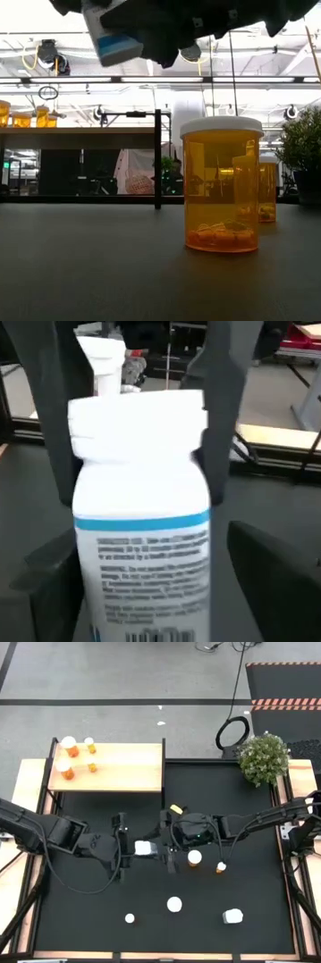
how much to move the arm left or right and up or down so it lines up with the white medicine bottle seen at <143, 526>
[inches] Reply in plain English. 0.3 inches left and 0.8 inches up to line up with the white medicine bottle seen at <143, 526>.
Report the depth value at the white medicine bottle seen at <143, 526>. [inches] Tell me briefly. It's 2.9 inches away.
